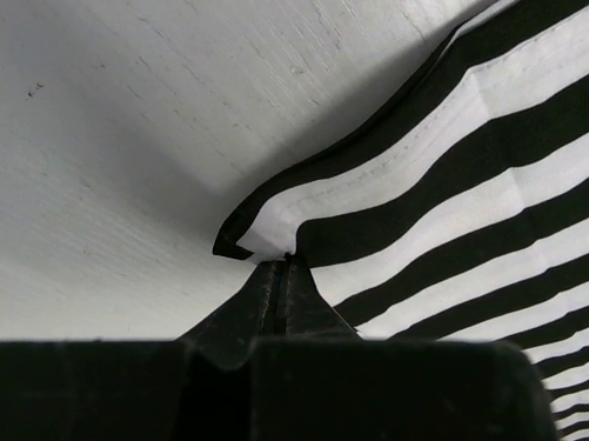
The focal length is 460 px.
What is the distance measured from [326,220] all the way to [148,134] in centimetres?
5.3

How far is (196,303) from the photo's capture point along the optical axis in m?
0.16

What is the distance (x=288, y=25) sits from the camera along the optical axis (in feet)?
0.31

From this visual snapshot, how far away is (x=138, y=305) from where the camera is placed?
0.16 m

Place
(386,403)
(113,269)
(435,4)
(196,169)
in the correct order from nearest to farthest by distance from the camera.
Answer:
(386,403)
(435,4)
(196,169)
(113,269)

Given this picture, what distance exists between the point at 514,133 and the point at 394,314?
8.6 centimetres

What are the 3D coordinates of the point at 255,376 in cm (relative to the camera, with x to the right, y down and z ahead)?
(-0.3, 1.2, 3.6)

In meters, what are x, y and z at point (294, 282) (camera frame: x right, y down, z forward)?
(0.000, 0.015, 0.115)

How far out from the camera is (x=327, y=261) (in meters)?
0.15

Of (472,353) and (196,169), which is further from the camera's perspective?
(196,169)

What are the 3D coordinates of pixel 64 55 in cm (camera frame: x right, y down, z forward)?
(-4.8, -3.4, 9.6)

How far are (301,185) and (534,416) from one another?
9.5 cm

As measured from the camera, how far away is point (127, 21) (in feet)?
0.30

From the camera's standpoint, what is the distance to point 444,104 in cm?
10.9

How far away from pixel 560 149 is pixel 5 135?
0.14 metres

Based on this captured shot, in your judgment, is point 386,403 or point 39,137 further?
point 39,137

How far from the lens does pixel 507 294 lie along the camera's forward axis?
176 mm

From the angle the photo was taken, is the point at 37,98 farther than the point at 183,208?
No

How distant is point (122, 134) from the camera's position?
0.11 meters

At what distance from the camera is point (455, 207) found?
137 millimetres

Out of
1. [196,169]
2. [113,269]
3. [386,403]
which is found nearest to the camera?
[386,403]

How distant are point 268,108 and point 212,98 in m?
0.01

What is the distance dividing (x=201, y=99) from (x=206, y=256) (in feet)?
0.18
